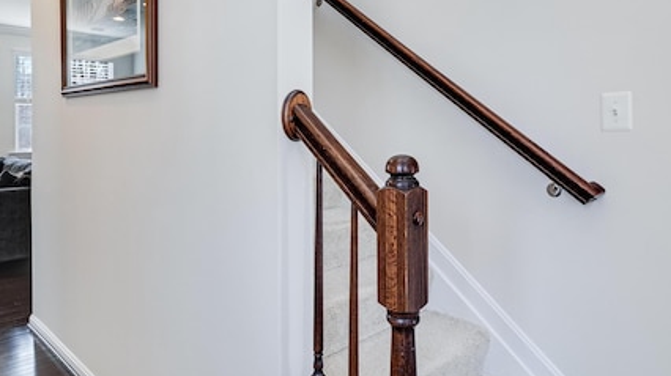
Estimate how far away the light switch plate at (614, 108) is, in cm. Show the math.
Endpoints: (616, 91), (616, 131)
True size ≈ 11.6 cm
Size in the image = 131 − 91 = 40 px
Focal length ≈ 450 px
Depth = focal length × true size / size in the image = 450 × 11.6 / 40 = 130.5 cm
